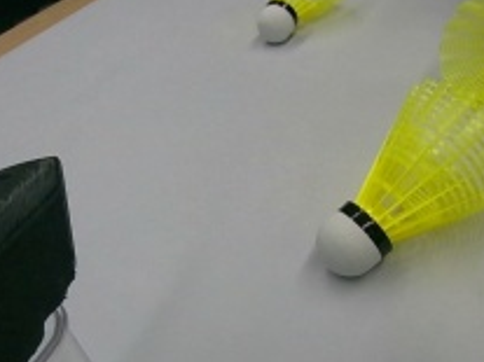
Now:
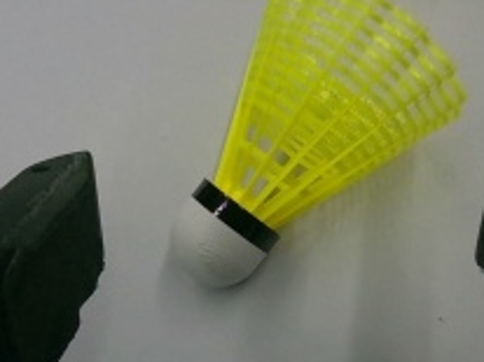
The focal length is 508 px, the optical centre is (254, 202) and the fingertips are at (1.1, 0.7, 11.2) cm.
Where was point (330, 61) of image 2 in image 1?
[441, 132]
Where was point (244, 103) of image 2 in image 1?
[381, 156]
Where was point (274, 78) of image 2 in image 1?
[404, 141]
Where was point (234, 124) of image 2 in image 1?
[373, 167]
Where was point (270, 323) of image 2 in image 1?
[375, 308]
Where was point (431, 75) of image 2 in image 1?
out of view
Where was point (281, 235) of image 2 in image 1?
[393, 248]
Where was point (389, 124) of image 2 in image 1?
[477, 178]
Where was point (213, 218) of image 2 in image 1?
[351, 221]
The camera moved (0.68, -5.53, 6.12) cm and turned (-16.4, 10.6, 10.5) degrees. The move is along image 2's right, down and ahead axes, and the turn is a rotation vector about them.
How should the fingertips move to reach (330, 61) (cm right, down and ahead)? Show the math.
In image 1: (441, 132)
Lens distortion: small
Without the rotation = (441, 132) rotated by (16.4, -10.6, -10.5) degrees = (322, -46)
Disparity in y = -46 - 61 = -107 px
Pixels from centre = -46 - 202 = -248 px
Depth = (focal length × move down - pixels from centre × move ahead) / disparity = (508 × (-5.53) - (-248) × 6.12) / (-107) = (-2809.24 - (-1517.76)) / (-107) = -1291.48 / (-107) = 12.1 cm
Right of the camera = (x - centre x) × depth / focal length = (330 - 254) × 12.1 / 508 = 1.8 cm
Down from the camera = (y - centre y) × depth / focal length = (61 - 202) × 12.1 / 508 = -3.4 cm
Offset = (right, down, depth) - fingertips = (1.8, -3.4, 12.1) - (1.1, 0.7, 11.2) = (0.7, -4.1, 0.9) cm
Would the fingertips close on that exact spot? no
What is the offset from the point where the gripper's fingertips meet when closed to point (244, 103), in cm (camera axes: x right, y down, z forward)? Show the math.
In image 1: (381, 156)
Lens distortion: small
Without the rotation = (381, 156) rotated by (16.4, -10.6, -10.5) degrees = (265, -10)
Disparity in y = -10 - 103 = -113 px
Pixels from centre = -10 - 202 = -212 px
Depth = (focal length × move down - pixels from centre × move ahead) / disparity = (508 × (-5.53) - (-212) × 6.12) / (-113) = (-2809.24 - (-1297.44)) / (-113) = -1511.8 / (-113) = 13.4 cm
Right of the camera = (x - centre x) × depth / focal length = (244 - 254) × 13.4 / 508 = -0.3 cm
Down from the camera = (y - centre y) × depth / focal length = (103 - 202) × 13.4 / 508 = -2.6 cm
Offset = (right, down, depth) - fingertips = (-0.3, -2.6, 13.4) - (1.1, 0.7, 11.2) = (-1.4, -3.3, 2.2) cm
Would the fingertips close on that exact spot? no
